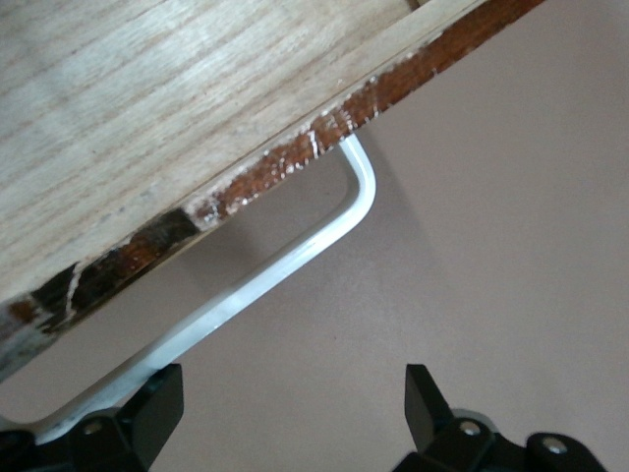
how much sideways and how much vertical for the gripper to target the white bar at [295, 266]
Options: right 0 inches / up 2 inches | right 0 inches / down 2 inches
right 0 inches / up 2 inches

